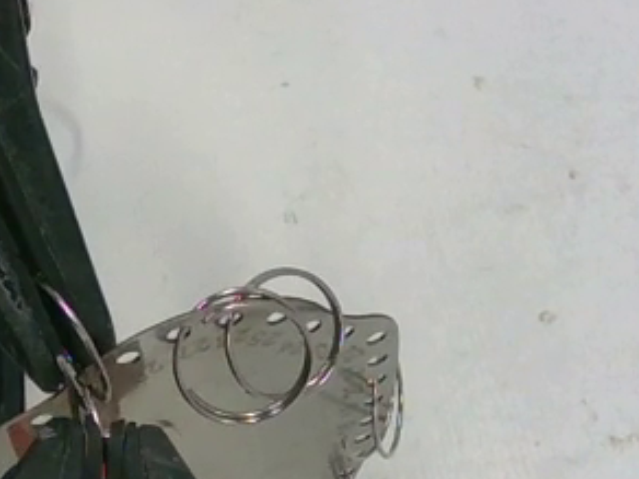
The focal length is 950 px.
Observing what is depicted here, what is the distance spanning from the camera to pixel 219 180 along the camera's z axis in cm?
49.6

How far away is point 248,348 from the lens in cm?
16.0

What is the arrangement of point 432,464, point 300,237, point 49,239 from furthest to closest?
point 300,237 > point 432,464 > point 49,239

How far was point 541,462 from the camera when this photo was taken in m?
0.404

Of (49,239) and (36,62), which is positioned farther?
(36,62)

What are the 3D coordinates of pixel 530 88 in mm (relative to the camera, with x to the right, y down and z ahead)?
(101, -73, 510)

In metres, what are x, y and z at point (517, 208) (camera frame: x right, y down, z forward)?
(0.089, -0.013, 0.472)

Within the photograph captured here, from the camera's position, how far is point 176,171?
0.501m

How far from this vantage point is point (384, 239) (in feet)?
1.535

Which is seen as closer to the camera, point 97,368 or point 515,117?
point 97,368

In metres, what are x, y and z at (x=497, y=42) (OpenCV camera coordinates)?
(0.088, -0.100, 0.529)

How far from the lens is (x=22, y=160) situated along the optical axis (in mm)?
139

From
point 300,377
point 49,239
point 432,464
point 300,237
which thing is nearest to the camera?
point 49,239

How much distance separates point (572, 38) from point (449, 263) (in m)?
0.146

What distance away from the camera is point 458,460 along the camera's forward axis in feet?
1.333

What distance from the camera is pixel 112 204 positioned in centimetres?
49.2

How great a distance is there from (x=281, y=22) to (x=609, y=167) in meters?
0.191

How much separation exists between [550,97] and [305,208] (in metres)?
0.132

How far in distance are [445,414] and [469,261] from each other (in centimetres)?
7.7

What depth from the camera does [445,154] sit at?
493 millimetres

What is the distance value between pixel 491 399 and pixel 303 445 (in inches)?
10.51

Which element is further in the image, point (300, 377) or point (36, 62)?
point (36, 62)

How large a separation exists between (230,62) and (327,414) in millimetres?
397
